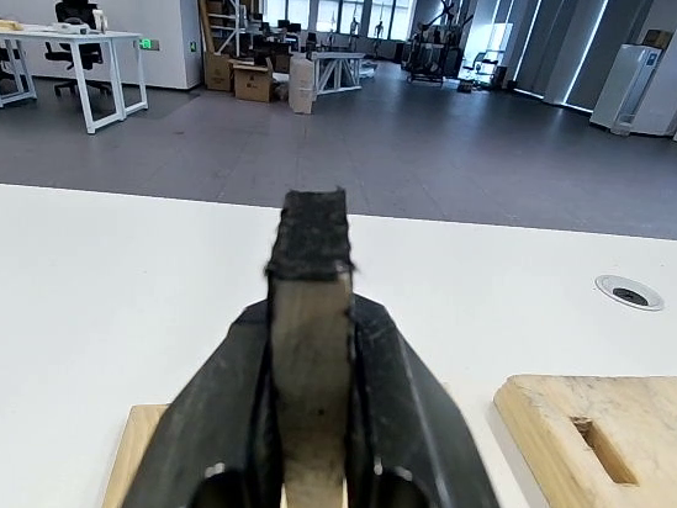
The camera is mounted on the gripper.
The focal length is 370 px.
The z-distance from the camera to the spot at pixel (48,332) is 0.244m.
Measured from the camera, the short wooden crossbar at (310,340) is 0.061m away.
The spot at pixel (311,364) and the spot at pixel (137,428) differ in depth, and the closer of them is the spot at pixel (311,364).
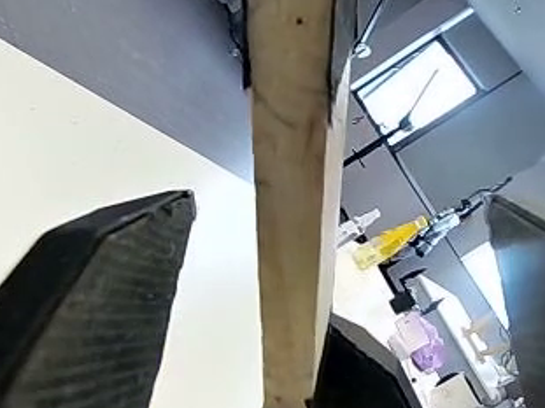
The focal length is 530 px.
The z-distance from the camera to the leg at (302,86) is 0.077m.
Measured from the camera, the spot at pixel (270,249) is 0.096m away.
The spot at pixel (307,7) and the spot at pixel (97,181) differ in depth, and the closer of them is the spot at pixel (307,7).
